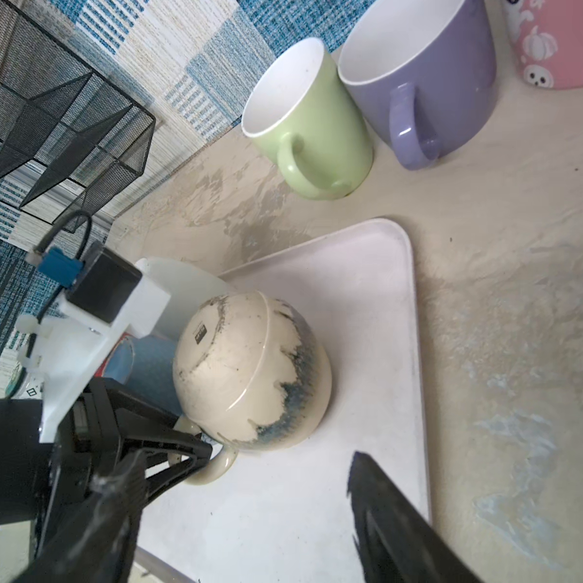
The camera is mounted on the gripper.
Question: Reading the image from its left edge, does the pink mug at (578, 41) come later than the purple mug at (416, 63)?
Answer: yes

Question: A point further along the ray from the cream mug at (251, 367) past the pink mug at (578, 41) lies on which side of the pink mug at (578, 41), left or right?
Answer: right

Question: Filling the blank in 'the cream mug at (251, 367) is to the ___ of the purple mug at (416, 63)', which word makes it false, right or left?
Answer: right

